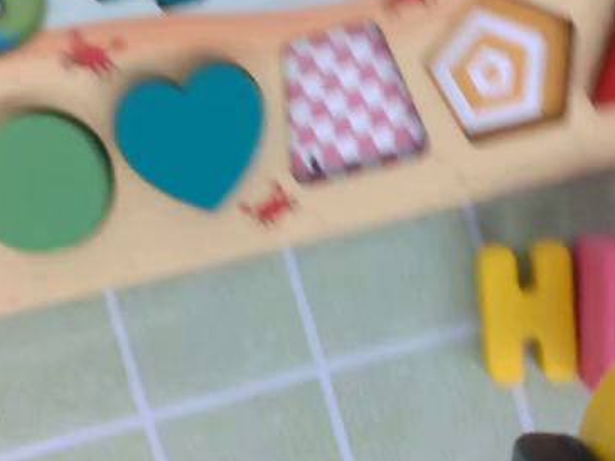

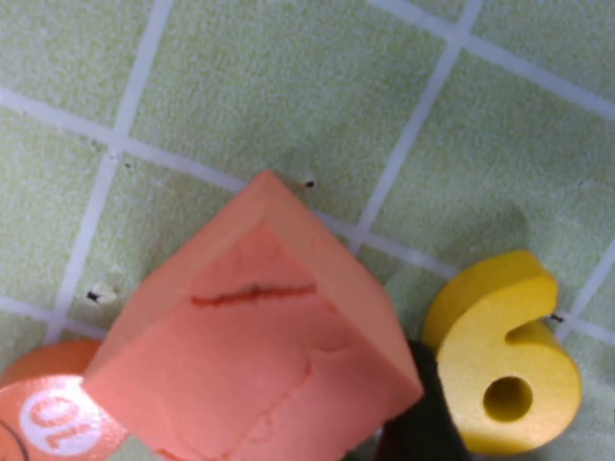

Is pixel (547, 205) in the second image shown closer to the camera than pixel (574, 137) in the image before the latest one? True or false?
True.
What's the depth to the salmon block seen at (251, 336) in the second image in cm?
7.9 cm.
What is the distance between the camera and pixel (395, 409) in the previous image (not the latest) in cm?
26.5 cm.
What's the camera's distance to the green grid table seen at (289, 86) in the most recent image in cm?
10.5 cm.
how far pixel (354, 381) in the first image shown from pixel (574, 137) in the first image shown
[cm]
8.3 cm.
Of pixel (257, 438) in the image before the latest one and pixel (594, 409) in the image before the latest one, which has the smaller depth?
Pixel (594, 409) in the image before the latest one.
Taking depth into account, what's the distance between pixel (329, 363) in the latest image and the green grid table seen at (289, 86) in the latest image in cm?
5.1 cm.
